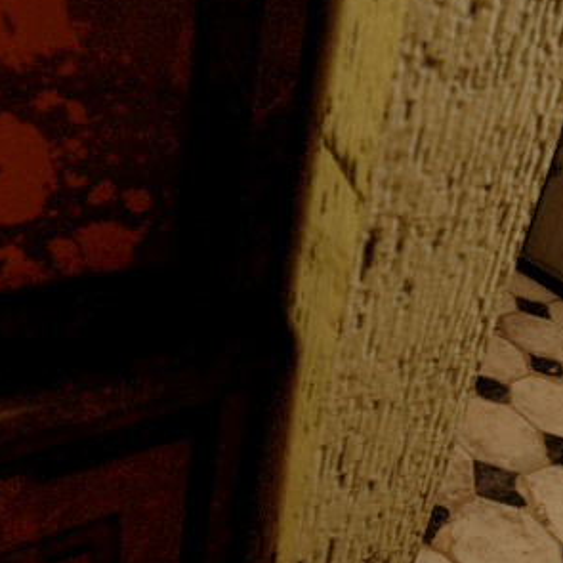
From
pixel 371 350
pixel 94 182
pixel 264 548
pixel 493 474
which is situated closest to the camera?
pixel 94 182

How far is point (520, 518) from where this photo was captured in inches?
68.0

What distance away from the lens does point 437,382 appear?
2.30 feet

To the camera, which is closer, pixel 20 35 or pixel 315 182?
pixel 20 35

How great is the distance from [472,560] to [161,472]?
1.18 metres

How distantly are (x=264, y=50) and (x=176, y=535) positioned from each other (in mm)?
548

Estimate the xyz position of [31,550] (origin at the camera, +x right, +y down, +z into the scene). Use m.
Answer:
(-0.24, 0.25, 0.63)

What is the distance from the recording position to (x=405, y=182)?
1.66 ft

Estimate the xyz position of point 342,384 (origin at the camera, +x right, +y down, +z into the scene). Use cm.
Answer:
(6, 9, 61)

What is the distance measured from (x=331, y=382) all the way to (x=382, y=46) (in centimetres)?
31

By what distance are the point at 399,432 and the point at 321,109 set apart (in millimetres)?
376

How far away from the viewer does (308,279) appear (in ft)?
1.93

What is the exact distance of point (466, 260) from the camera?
609 mm

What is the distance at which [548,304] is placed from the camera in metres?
2.64

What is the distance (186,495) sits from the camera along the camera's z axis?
2.33 feet

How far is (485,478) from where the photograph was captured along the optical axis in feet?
5.96

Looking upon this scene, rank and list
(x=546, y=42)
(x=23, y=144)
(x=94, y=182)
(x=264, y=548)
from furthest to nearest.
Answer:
(x=264, y=548) → (x=546, y=42) → (x=94, y=182) → (x=23, y=144)

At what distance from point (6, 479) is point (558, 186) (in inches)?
98.2

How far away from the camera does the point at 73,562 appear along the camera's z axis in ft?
2.19

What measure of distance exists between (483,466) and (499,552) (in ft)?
0.85

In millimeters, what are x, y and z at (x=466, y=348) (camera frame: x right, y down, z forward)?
(197, 65, 695)

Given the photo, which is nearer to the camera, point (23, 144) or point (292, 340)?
point (23, 144)

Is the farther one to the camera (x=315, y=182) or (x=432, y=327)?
(x=432, y=327)
